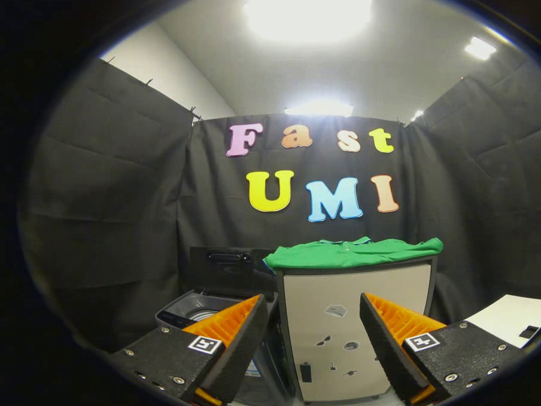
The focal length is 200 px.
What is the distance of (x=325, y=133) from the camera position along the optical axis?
4.601 feet

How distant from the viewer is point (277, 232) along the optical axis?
123.9 centimetres

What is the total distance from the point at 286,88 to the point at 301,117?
116.0 centimetres

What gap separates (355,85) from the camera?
188.2 centimetres

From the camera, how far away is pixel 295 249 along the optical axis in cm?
56.3

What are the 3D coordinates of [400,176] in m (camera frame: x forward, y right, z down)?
(1.179, 0.915, -0.240)

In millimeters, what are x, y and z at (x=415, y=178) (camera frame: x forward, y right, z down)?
(1120, 1022, -229)

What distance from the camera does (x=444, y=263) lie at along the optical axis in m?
0.732

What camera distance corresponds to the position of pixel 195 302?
0.704 meters

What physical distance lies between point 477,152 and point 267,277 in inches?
48.92

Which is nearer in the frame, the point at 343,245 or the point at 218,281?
the point at 343,245

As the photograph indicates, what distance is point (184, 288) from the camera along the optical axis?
1.065m

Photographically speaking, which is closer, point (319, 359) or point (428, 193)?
point (319, 359)

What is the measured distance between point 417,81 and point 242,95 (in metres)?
2.318

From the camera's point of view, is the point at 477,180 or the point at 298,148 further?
the point at 298,148

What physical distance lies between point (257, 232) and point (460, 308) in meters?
1.345

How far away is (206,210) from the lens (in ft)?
4.115

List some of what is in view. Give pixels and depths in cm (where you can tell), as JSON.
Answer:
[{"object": "green shirt", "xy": [352, 252], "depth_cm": 46.5}, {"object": "pale cabinet", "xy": [346, 290], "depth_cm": 36.1}, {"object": "top-loading washing machine", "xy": [209, 312]}]
